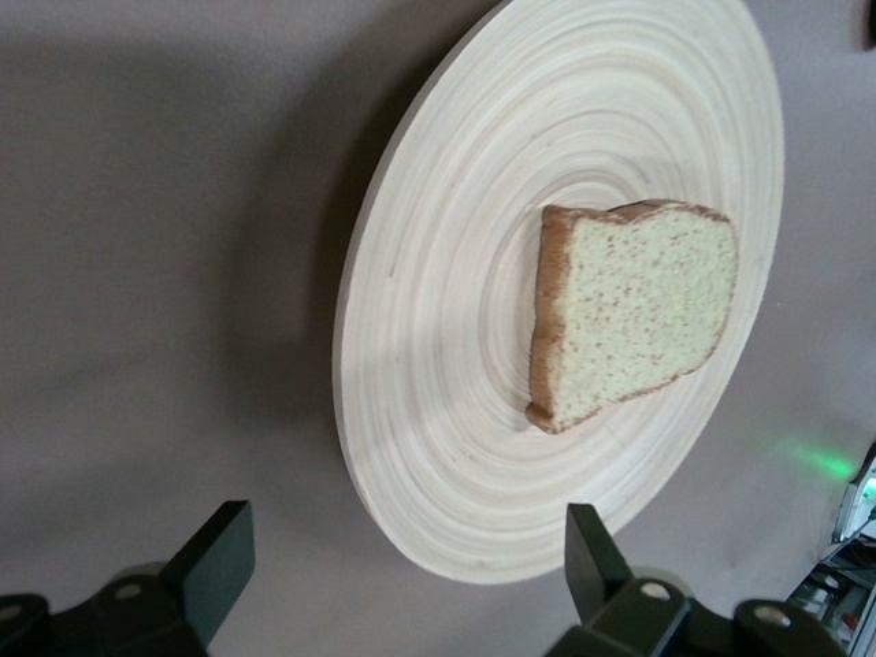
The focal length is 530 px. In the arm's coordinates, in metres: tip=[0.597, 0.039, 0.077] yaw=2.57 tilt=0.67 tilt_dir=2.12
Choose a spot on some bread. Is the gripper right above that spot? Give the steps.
Bread: at (637, 279)
Going straight down, the gripper lands at: (349, 472)
Gap right in the picture ≈ 0.177 m
Gap up in the picture ≈ 0.041 m
Picture right, in the arm's axes = (cos(yaw), sin(yaw)) = (cos(2.57), sin(2.57)) = (-0.841, 0.541)
Picture up, in the arm's axes = (-sin(yaw), cos(yaw)) = (-0.541, -0.841)
Move = gap right × picture right + gap up × picture up = 0.177 × (-0.841, 0.541) + 0.041 × (-0.541, -0.841) = (-0.171, 0.061) m
Goal = tip + move = (0.597, 0.039) + (-0.171, 0.061) = (0.426, 0.100) m
Length of the move = √((-0.171)² + 0.061²) = 0.182 m
Lined up (within 0.02 m)? 0.182 ≥ 0.02, so no
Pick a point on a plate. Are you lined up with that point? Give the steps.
Plate: at (594, 103)
Going straight down, the gripper lands at: (349, 472)
Gap right in the picture ≈ 0.143 m
Gap up in the picture ≈ 0.127 m
Picture right, in the arm's axes = (cos(yaw), sin(yaw)) = (cos(2.57), sin(2.57)) = (-0.841, 0.541)
Picture up, in the arm's axes = (-sin(yaw), cos(yaw)) = (-0.541, -0.841)
Move = gap right × picture right + gap up × picture up = 0.143 × (-0.841, 0.541) + 0.127 × (-0.541, -0.841) = (-0.189, -0.029) m
Goal = tip + move = (0.597, 0.039) + (-0.189, -0.029) = (0.408, 0.010) m
Length of the move = √((-0.189)² + (-0.029)²) = 0.191 m
Lined up (within 0.02 m)? 0.191 ≥ 0.02, so no
